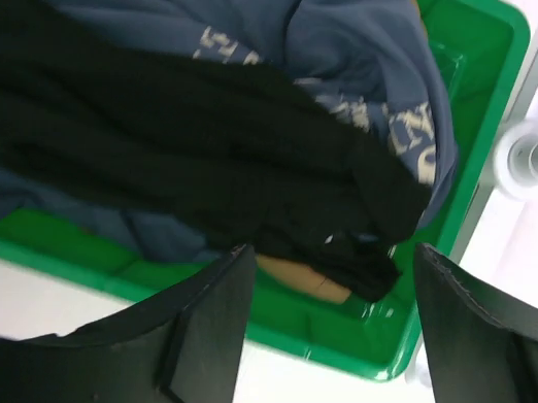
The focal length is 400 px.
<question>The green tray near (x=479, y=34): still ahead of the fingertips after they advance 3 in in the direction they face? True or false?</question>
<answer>True</answer>
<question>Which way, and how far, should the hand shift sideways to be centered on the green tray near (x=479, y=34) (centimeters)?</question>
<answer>For the green tray near (x=479, y=34): 9.4 cm right.</answer>
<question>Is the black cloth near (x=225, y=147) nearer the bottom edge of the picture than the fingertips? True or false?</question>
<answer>False.</answer>
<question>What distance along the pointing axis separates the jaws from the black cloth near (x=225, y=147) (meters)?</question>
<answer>0.067 m more.</answer>
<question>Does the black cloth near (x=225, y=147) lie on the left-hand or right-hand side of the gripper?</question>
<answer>Left.</answer>
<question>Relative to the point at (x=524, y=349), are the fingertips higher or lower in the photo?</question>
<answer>The fingertips are higher in the photo.</answer>
